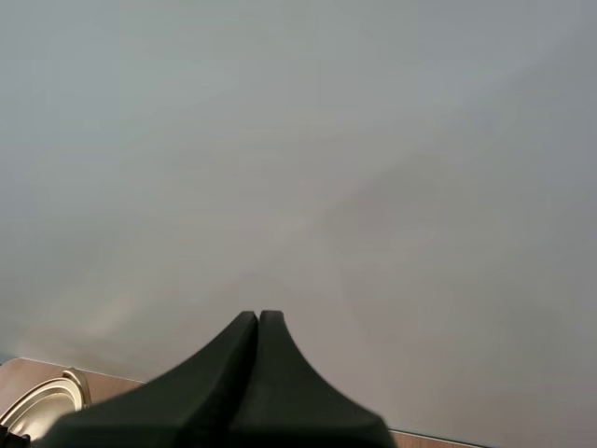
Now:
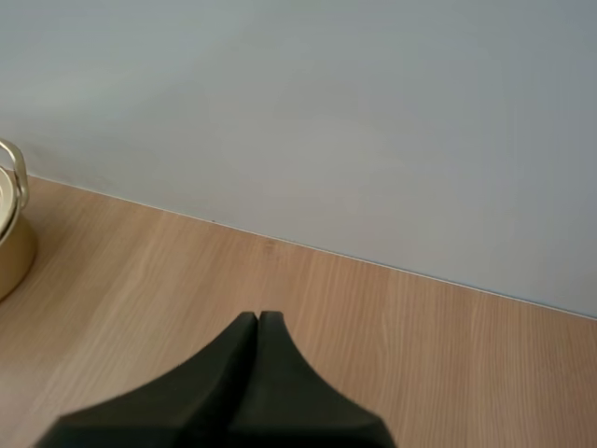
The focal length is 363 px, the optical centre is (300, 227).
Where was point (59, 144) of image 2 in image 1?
[110, 357]
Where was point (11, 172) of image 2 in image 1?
[79, 389]
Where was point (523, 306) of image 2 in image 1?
out of view
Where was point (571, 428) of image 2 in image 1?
out of view
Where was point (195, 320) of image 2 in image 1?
out of view
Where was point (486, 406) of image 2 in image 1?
out of view
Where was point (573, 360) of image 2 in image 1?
out of view
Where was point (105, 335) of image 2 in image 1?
out of view
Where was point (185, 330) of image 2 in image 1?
out of view
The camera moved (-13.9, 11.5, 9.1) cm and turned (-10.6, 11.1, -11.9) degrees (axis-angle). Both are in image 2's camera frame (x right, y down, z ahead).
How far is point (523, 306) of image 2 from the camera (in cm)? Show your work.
Same point in image 1: out of view, so can't triangulate
Estimated depth: about 35.5 cm
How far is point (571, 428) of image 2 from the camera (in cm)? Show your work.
Same point in image 1: out of view, so can't triangulate
Estimated depth: about 29.4 cm
